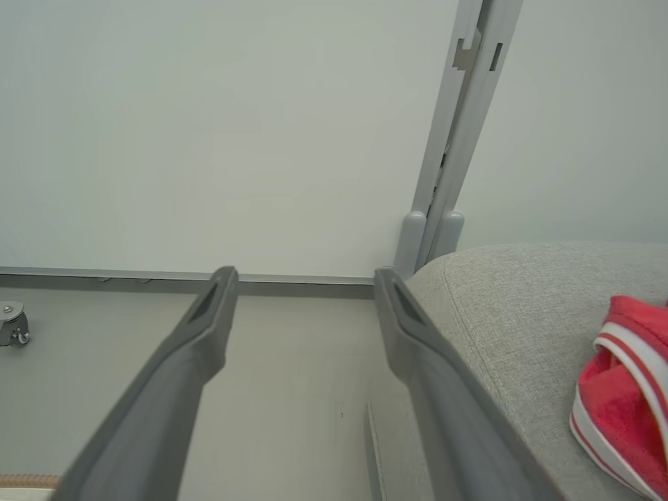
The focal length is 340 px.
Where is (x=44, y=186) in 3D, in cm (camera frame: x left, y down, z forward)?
(50.4, -11.2, 53.4)

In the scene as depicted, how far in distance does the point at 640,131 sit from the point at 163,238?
0.81m

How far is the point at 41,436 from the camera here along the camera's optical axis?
0.46 metres

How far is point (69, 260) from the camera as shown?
62.8 centimetres

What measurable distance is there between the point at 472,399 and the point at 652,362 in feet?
0.56

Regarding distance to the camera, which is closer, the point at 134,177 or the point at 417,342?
the point at 417,342

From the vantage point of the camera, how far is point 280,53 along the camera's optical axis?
0.46 metres

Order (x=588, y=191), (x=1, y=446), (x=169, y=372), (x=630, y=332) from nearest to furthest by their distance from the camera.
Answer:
(x=169, y=372) → (x=630, y=332) → (x=1, y=446) → (x=588, y=191)

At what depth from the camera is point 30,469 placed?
423 mm

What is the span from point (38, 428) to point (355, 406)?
49.9 cm

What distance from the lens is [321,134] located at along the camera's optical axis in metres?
0.53

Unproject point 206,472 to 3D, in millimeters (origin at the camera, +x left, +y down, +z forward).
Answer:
(178, 312, 457)

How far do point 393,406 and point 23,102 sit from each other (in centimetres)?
65.9

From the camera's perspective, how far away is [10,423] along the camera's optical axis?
46.5 cm

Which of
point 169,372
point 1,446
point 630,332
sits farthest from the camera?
point 1,446

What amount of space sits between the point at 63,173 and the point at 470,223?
28.34 inches

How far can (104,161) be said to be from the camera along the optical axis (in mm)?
520

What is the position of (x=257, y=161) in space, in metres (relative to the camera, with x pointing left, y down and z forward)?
(0.124, -0.144, 0.544)

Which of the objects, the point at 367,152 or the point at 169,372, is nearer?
the point at 169,372

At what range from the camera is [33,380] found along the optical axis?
0.53 metres

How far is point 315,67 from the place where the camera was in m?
0.47

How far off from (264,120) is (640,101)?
556 millimetres
